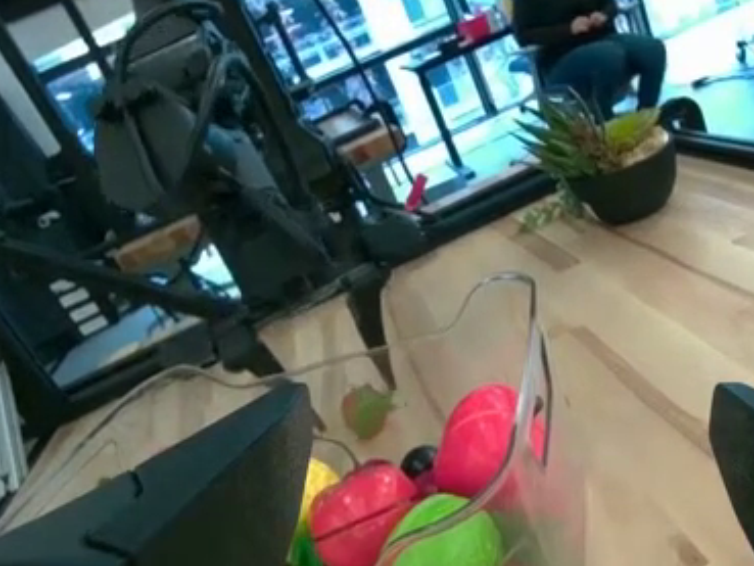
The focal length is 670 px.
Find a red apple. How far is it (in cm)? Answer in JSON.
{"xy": [358, 507], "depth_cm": 30.2}
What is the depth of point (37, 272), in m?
0.665
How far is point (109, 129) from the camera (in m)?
0.355
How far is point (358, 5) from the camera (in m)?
3.603
